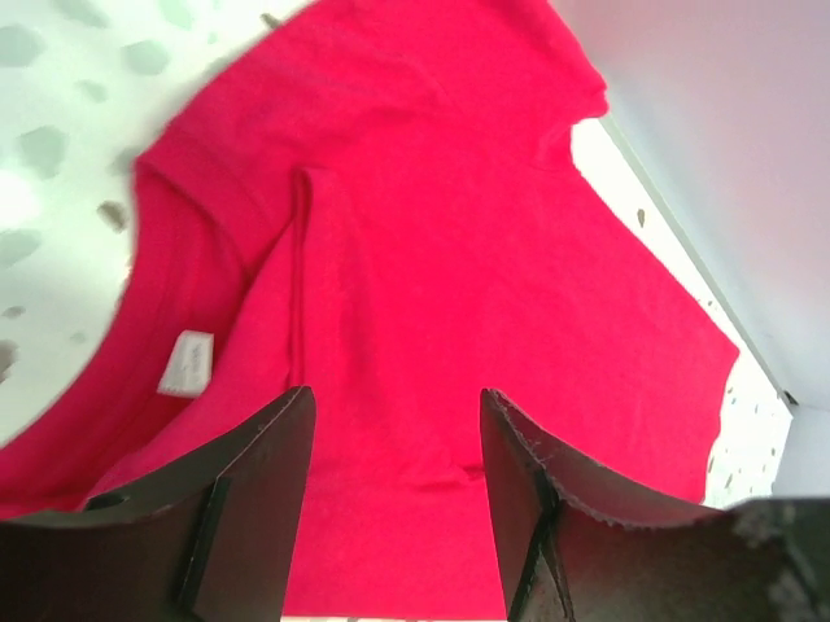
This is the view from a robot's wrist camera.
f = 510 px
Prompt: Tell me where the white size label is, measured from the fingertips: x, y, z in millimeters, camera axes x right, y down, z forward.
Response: (-87, 1, 53)

